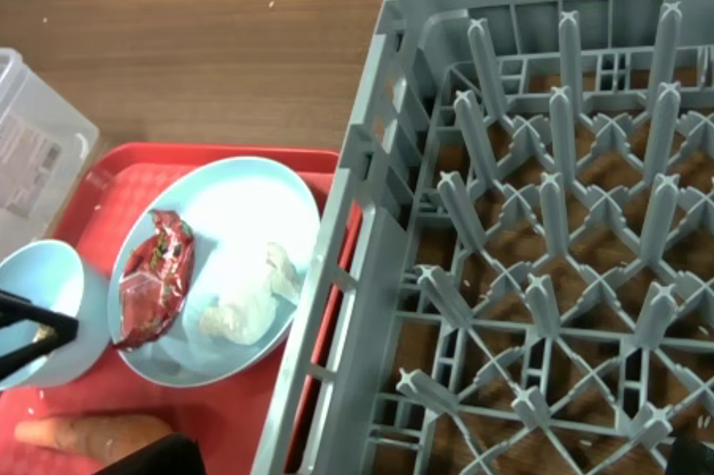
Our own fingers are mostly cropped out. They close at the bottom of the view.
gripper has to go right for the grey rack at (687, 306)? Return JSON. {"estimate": true}
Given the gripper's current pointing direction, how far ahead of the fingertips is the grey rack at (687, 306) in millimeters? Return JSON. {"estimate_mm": 170}
